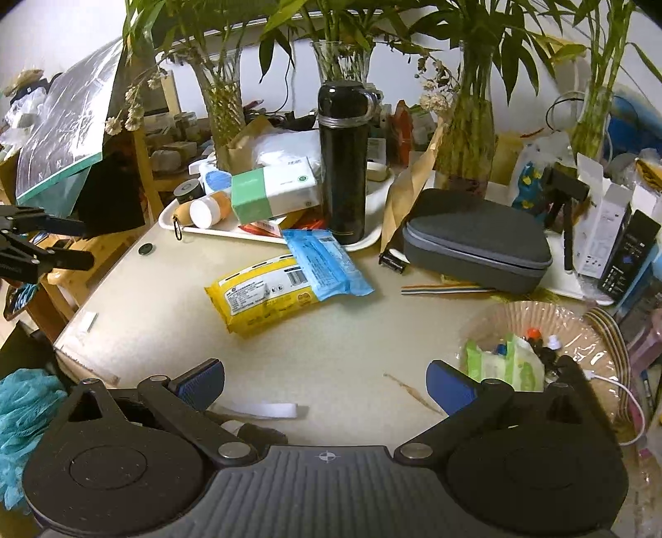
From this photo, how wide is the yellow pack? [inches] Tell me briefly.
3.0 inches or so.
Now determine: the yellow pack or the cardboard box at (279, 189), which is farther from the camera? Answer in a sentence.
That would be the cardboard box.
Report the longest visible dimension of the yellow pack. [inches] Tell me briefly.
Looks like 4.5 inches.
What depth does the camera see the grey zip case at? [inches] Answer in a sentence.
The depth is 14.1 inches.
Estimate depth: the blue wipes packet. [inches] Answer in a sentence.
I'd estimate 15.1 inches.
